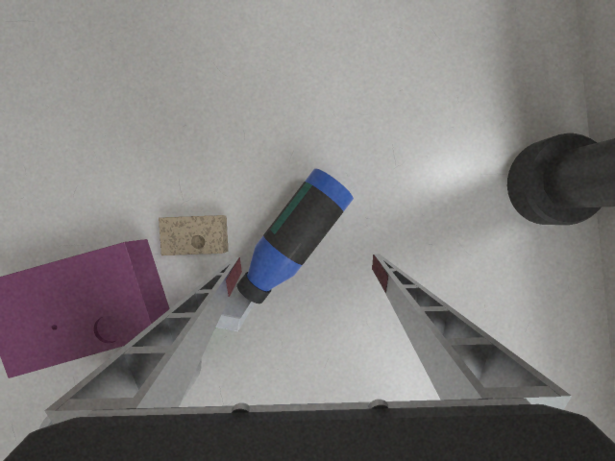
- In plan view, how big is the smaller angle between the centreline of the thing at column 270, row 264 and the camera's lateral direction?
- 52°
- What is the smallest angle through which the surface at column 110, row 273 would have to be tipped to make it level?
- 0°
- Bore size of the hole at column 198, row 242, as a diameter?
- 0.5 inches
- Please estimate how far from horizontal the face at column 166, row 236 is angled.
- 0°
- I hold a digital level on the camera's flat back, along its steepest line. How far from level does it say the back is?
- 3°
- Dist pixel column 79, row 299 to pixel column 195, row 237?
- 4.4 inches
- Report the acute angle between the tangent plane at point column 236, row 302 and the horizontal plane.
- 90°
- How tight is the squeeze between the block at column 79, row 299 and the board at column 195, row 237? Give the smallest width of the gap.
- 0.7 inches
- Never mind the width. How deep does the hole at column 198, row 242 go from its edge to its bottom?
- 0.3 inches
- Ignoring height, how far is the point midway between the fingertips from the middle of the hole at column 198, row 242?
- 4.2 inches
